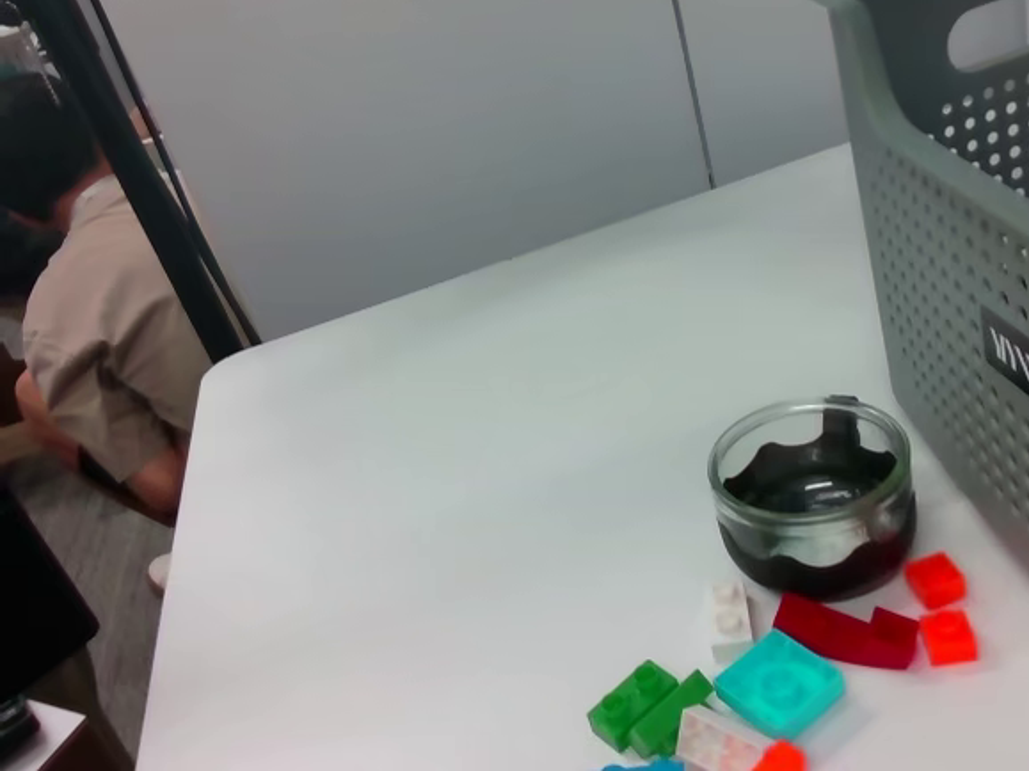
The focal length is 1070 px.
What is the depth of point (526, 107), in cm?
78.9
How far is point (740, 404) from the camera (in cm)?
52.4
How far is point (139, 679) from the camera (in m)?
1.626
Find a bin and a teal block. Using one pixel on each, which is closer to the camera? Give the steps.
Bin: at (1013, 221), depth ≈ 29.0 cm
Teal block: at (781, 688), depth ≈ 36.7 cm
Compare the depths: 29.0 < 36.7
Closer: bin
